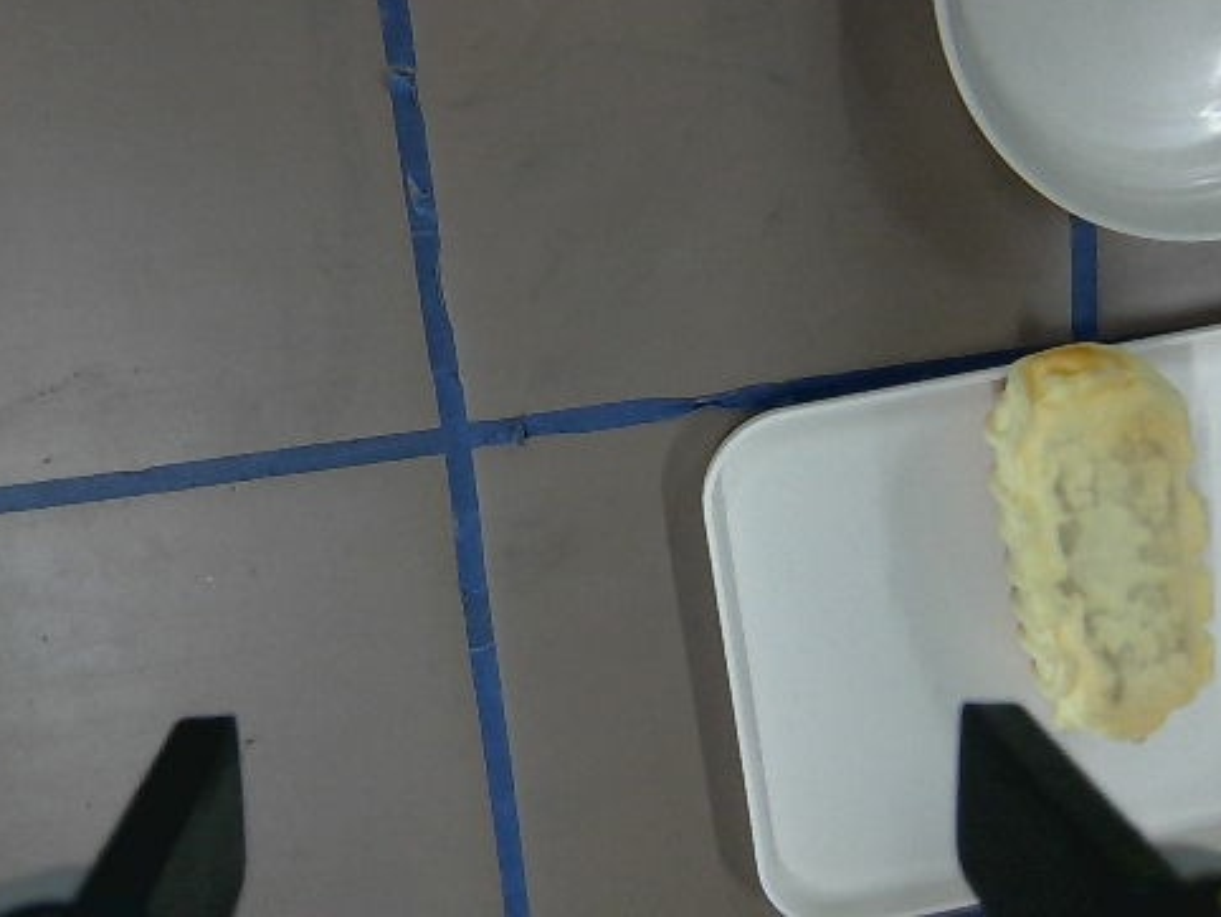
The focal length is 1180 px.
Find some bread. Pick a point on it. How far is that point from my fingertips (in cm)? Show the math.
Where the fingertips would meet: pixel (590, 733), depth ≈ 16.0 cm
Bread: pixel (1103, 518), depth ≈ 40.8 cm
Forward = object depth - fingertip depth = 40.8 - 16.0 = 24.8 cm
Right of the fingertips ≈ 19.6 cm
Down from the fingertips ≈ 1.5 cm
Total distance = √(forward² + right² + down²) = √(24.8² + 19.6² + 1.5²) = 31.6 cm
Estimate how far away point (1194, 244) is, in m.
0.437
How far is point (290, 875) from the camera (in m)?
0.463
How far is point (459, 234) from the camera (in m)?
0.419
